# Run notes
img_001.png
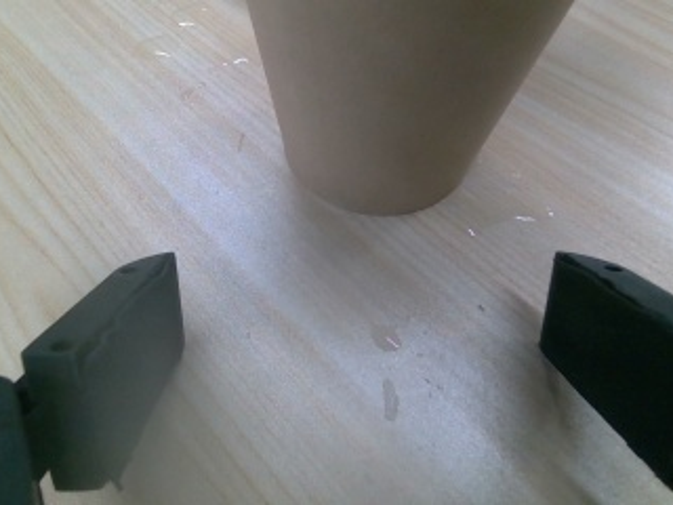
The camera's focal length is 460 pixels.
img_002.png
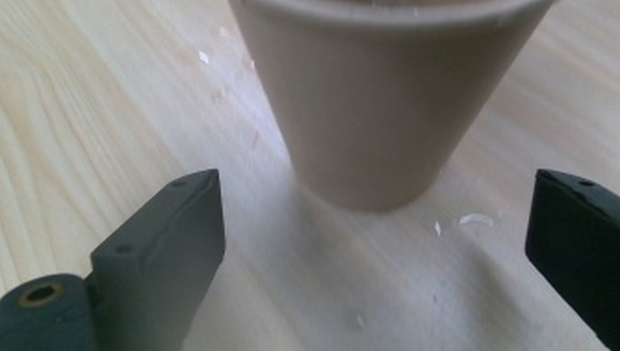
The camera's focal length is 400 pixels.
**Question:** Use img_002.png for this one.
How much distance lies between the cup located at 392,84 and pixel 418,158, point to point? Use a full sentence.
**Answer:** As the crow flies, the cup located at 392,84 to pixel 418,158 is 3.5 centimeters.

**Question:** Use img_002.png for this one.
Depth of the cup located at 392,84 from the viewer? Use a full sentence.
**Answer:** In camera coordinates, the cup located at 392,84 has a depth of 6.7 centimeters.

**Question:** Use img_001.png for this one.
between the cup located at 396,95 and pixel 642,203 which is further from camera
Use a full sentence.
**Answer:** Comparing the cup located at 396,95 with pixel 642,203, the object at greater depth is pixel 642,203.

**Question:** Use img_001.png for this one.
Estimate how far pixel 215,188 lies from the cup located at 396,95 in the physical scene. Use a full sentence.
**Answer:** Between the cup located at 396,95 and pixel 215,188, the distance is 6.1 centimeters.

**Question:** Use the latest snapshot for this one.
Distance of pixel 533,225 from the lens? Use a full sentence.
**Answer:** The range from the camera to pixel 533,225 is 8.9 centimeters.

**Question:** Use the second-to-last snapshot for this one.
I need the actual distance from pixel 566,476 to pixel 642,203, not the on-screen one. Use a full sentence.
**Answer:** Going straight from pixel 566,476 to pixel 642,203 covers 7.4 centimeters.

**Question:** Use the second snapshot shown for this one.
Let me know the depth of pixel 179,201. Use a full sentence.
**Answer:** Seen from the camera, pixel 179,201 lies at a depth of 8.0 centimeters.

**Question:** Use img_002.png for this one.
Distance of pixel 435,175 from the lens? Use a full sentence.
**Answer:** The distance from the camera to pixel 435,175 comes out to 12.3 centimeters.

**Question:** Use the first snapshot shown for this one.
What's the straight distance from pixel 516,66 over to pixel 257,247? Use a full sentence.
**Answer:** As the crow flies, pixel 516,66 to pixel 257,247 is 6.9 centimeters.

